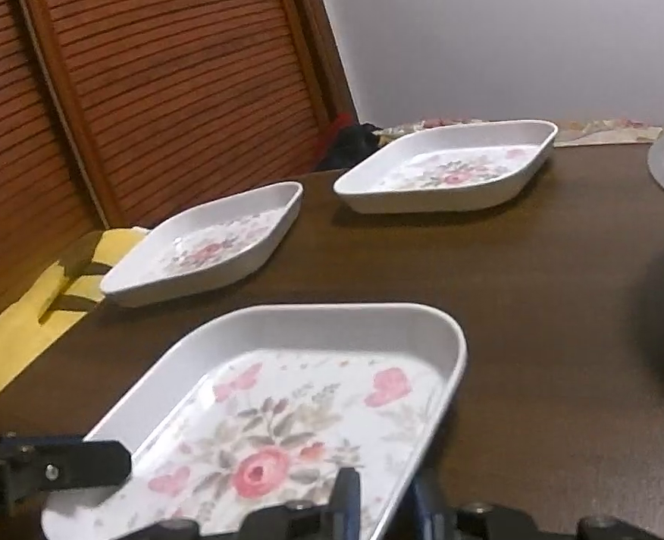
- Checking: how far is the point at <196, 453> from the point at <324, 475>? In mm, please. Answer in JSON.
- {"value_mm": 56}
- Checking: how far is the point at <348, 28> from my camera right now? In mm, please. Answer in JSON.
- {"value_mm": 2306}
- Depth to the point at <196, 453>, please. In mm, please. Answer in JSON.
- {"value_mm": 192}
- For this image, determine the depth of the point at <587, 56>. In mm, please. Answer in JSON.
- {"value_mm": 1848}
